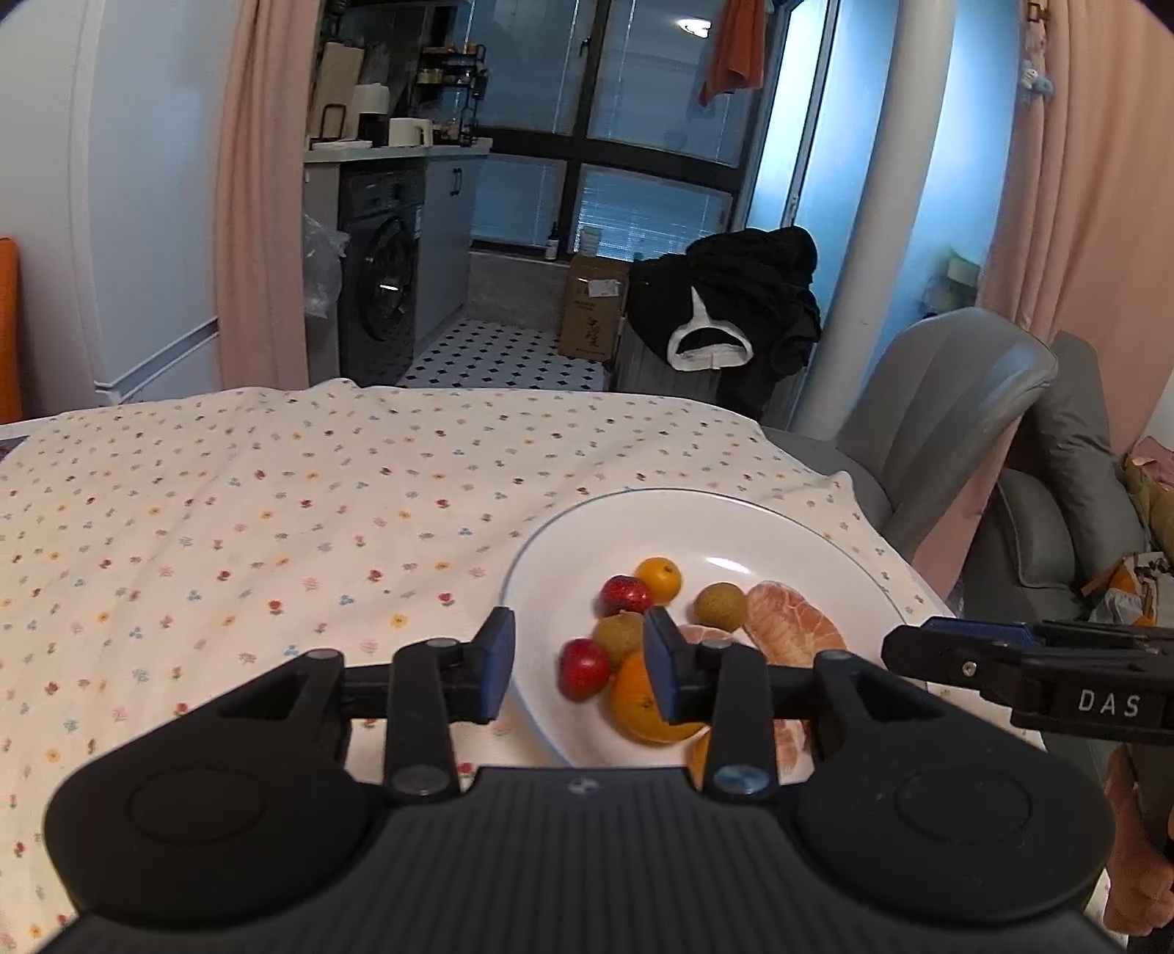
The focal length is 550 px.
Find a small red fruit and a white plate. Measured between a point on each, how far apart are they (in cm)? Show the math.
Small red fruit: pixel (585, 671), depth ≈ 21.4 cm
White plate: pixel (719, 538), depth ≈ 30.2 cm
Gap across the image ≈ 8.9 cm
Depth gap = 30.2 − 21.4 = 8.8 cm
Straight-line distance = √(gap across the image² + depth gap²) = √(8.9² + 8.8²) = 12.5 cm
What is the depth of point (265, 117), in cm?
75.0
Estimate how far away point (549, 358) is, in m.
2.384
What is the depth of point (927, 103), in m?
0.747
